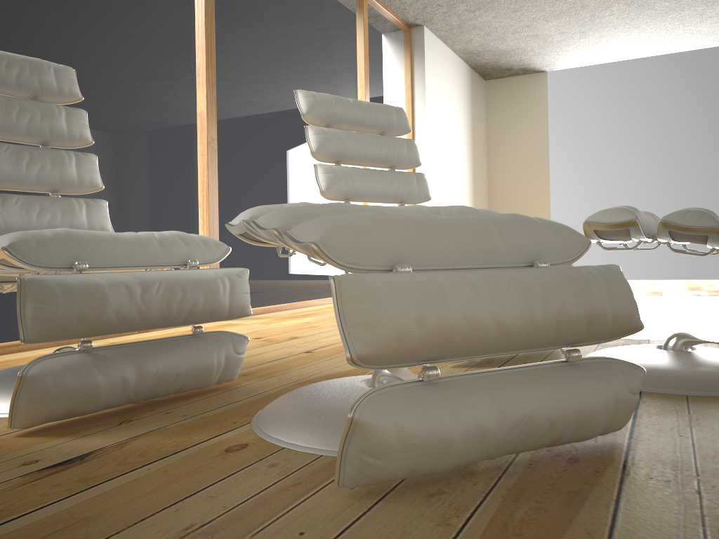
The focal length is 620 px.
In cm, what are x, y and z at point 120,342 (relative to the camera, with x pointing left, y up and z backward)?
(96, -37, -249)

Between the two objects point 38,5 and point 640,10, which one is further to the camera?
point 640,10

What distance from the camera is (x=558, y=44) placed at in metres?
6.37

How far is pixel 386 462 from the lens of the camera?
810mm

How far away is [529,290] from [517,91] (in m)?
7.02

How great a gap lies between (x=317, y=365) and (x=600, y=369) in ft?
3.29

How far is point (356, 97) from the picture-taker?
4.81 metres

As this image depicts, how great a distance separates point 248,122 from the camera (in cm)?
357

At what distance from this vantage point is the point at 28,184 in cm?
180

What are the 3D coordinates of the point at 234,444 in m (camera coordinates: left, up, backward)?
(0.22, -0.34, -1.09)

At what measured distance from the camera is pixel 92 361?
4.08ft

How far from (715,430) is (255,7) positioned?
10.9ft

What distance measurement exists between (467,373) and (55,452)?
711 mm

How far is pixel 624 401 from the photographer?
3.30ft

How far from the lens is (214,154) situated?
327cm

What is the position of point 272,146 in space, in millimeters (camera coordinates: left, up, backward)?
(527, 636, -3784)

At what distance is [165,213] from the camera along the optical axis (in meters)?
2.97

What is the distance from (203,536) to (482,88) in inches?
289

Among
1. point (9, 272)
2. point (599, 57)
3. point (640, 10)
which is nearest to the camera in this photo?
point (9, 272)

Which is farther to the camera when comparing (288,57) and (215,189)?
(288,57)

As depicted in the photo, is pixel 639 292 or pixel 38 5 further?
pixel 639 292

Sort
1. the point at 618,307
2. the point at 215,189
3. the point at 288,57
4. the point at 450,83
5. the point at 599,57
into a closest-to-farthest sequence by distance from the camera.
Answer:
1. the point at 618,307
2. the point at 215,189
3. the point at 288,57
4. the point at 450,83
5. the point at 599,57

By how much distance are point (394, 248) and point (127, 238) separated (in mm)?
725
